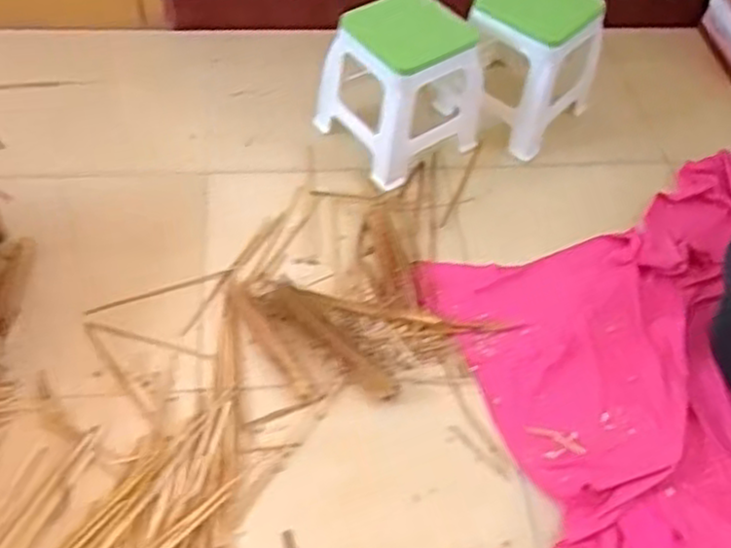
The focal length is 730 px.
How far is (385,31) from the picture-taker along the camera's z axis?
165.4 cm

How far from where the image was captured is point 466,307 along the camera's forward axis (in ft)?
5.103

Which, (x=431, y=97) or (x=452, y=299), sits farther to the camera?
(x=431, y=97)

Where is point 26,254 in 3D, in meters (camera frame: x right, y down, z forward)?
(-0.728, -0.042, 1.540)

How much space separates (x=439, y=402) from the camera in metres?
1.425

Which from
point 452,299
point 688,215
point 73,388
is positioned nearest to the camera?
point 73,388

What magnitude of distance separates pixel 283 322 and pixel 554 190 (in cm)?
75.7

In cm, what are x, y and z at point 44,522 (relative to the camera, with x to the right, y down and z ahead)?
(-55.1, 42.6, 123.3)

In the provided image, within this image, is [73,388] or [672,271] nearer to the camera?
[73,388]

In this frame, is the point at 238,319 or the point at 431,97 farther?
the point at 431,97

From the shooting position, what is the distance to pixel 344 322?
1501 millimetres

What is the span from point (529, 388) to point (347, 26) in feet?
2.949

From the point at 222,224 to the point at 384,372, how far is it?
63.7 cm

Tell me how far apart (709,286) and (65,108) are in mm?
1685

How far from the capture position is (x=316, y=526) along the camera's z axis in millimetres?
1267

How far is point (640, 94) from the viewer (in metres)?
2.015

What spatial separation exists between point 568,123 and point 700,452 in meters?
0.940

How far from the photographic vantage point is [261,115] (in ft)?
6.183

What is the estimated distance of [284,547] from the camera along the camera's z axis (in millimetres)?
1236

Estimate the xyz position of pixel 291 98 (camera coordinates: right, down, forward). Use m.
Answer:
(-0.199, -0.471, 1.944)

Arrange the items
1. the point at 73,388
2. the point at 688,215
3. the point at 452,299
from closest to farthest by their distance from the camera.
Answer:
the point at 73,388 → the point at 452,299 → the point at 688,215

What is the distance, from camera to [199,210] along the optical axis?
1820 mm

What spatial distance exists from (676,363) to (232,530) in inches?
36.90
